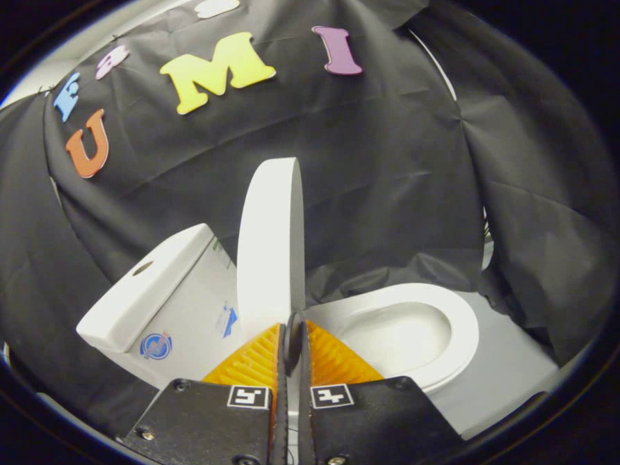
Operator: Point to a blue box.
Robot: not visible
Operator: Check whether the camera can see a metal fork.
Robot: nope
Operator: Tell which is farther away: the surface at 402,202 or the white tank.
Robot: the surface at 402,202
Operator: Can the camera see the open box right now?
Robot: nope
Operator: dist the surface at 361,120 to the open bowl at 399,338?
Robot: 86.7 centimetres
Operator: The surface at 340,325 vs the surface at 432,215: is the first one nearer the camera?
Robot: yep
Operator: Range to the toilet seat at 455,317?
Robot: 38.6 centimetres
Operator: Next, the distance between the surface at 193,269 and the surface at 406,178.
Robot: 91.3 centimetres
